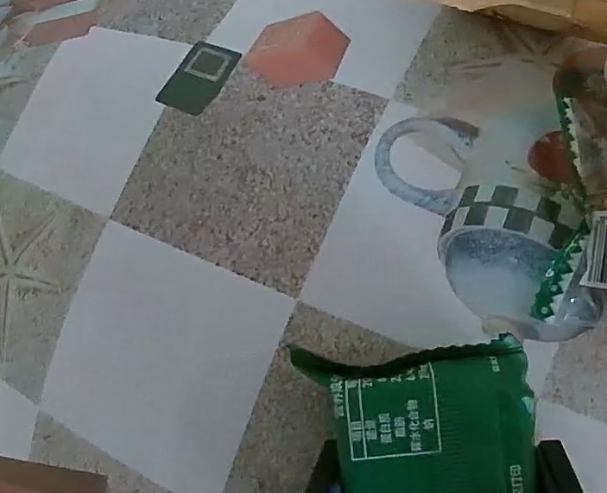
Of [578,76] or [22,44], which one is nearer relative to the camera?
[578,76]

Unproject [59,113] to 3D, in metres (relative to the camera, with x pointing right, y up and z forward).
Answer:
(-0.091, 0.049, 0.175)

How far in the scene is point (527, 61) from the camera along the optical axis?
0.14 metres

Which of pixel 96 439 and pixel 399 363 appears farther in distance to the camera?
pixel 96 439

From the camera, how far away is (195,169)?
0.509ft

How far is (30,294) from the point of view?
159 mm

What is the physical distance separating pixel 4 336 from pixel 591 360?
18.0 cm

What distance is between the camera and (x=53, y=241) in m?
0.16

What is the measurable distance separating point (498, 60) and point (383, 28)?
37 millimetres

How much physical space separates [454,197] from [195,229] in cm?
7.2

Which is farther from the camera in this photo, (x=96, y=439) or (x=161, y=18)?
(x=161, y=18)

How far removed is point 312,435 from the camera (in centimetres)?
12.8

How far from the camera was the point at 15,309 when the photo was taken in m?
0.16

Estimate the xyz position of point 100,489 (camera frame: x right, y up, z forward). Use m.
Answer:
(-0.064, -0.067, 0.137)

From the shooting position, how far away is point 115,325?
149 millimetres

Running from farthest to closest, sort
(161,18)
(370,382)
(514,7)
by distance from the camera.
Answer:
1. (161,18)
2. (514,7)
3. (370,382)

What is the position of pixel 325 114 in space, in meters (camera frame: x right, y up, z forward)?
(0.005, 0.038, 0.150)

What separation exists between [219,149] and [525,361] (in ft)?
0.34

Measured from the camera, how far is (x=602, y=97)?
0.442 ft

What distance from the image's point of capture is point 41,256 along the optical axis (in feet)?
0.53

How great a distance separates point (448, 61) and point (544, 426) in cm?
10.7

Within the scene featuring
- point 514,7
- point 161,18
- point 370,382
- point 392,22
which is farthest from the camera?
point 161,18

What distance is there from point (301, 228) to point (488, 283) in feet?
0.17
